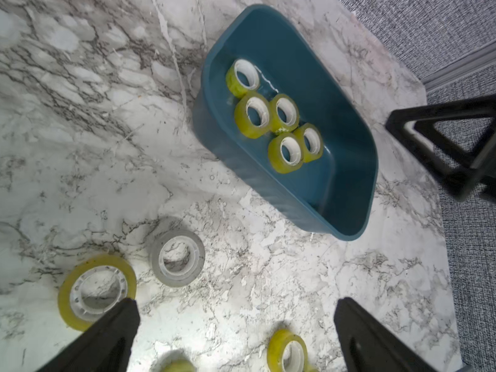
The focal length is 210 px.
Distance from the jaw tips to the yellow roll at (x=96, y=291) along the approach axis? Still 1.9 in.
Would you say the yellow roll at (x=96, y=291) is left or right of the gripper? Left for the yellow roll at (x=96, y=291).
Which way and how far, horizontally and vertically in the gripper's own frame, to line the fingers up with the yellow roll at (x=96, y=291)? Move 4.2 in to the left and 2.0 in down.
